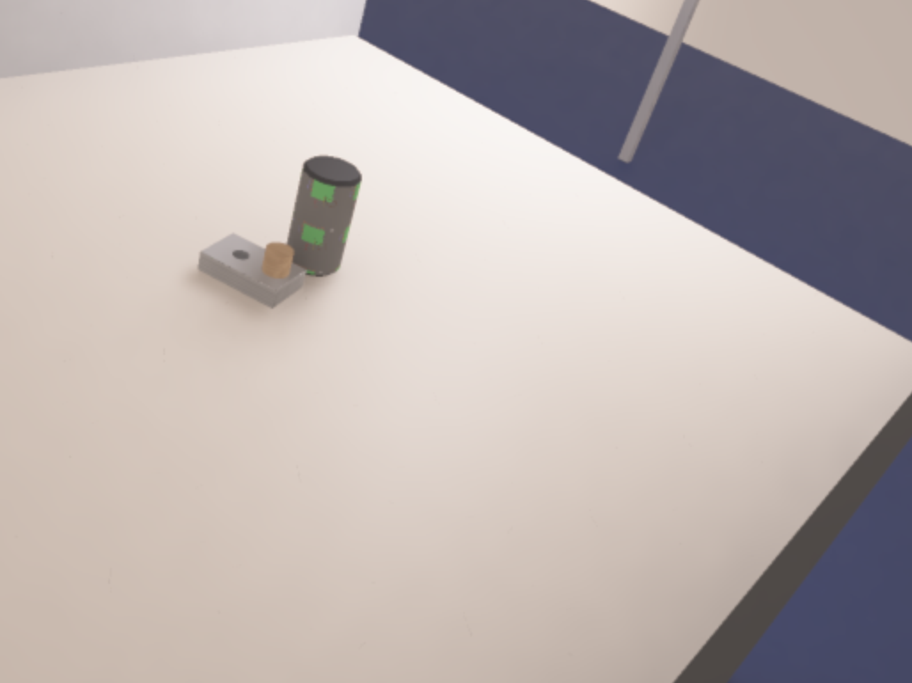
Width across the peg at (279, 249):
1.2 in
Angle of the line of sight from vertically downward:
57°
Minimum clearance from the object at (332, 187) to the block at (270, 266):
0.8 in
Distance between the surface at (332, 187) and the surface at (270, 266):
4.2 in
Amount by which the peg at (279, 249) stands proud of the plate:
1.1 in
